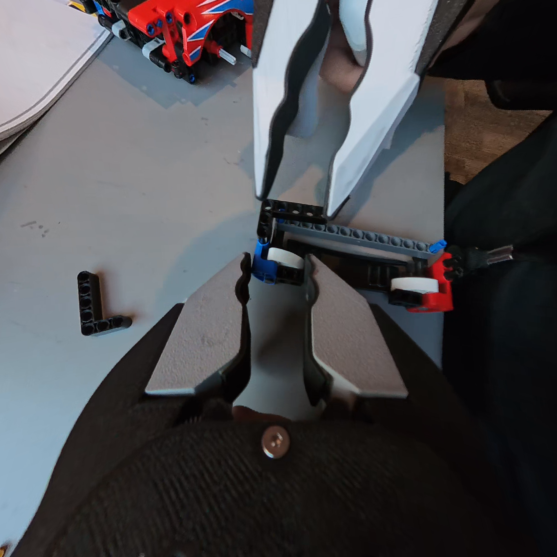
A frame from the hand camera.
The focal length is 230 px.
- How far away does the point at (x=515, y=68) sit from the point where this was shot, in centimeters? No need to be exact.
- Approximately 20 cm.
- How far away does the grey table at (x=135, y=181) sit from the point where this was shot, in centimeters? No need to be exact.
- Approximately 17 cm.
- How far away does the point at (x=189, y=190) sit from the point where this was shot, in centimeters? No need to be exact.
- Approximately 17 cm.
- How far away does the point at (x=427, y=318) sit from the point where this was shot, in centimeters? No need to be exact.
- Approximately 16 cm.
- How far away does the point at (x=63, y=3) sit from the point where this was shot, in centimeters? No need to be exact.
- Approximately 21 cm.
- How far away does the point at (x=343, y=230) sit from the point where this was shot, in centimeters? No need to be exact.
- Approximately 15 cm.
